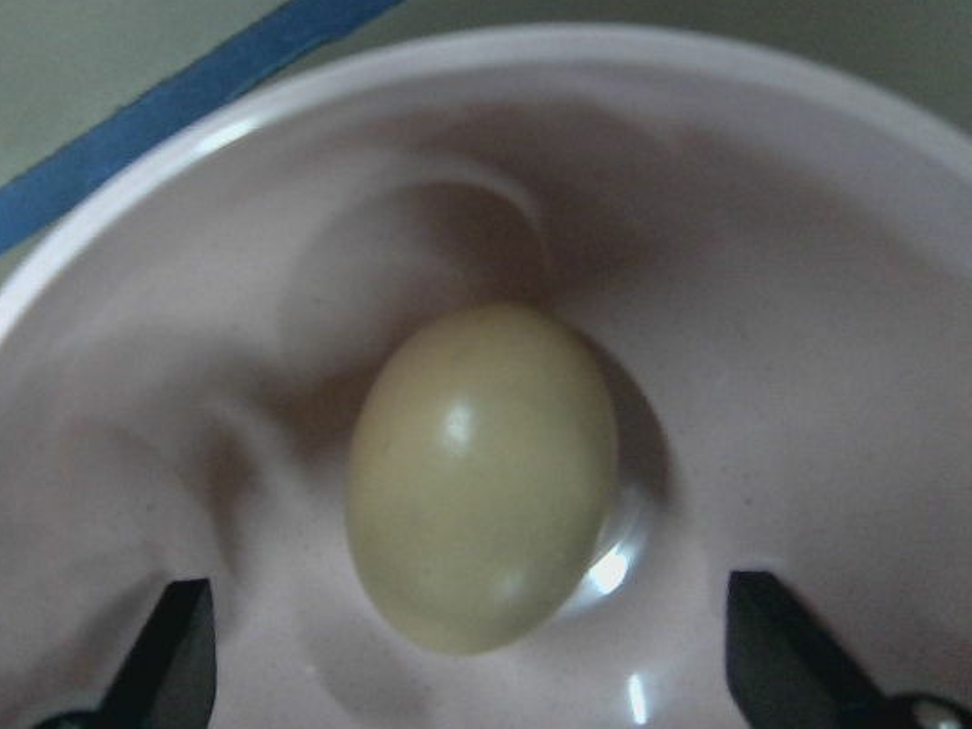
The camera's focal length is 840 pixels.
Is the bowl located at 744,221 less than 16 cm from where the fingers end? yes
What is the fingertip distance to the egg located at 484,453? 4.7 cm
